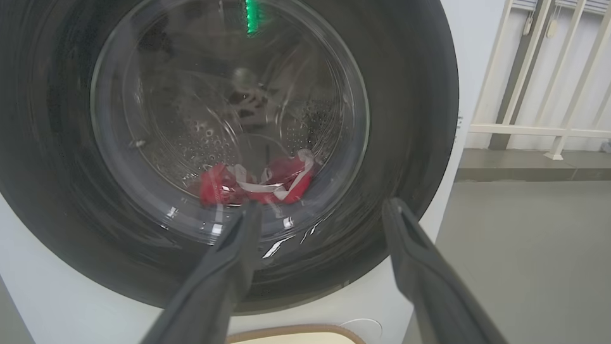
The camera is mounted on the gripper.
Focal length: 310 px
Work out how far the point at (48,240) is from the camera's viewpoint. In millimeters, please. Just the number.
340
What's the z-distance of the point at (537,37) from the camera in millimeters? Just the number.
1382
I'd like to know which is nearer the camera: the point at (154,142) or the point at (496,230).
point at (154,142)
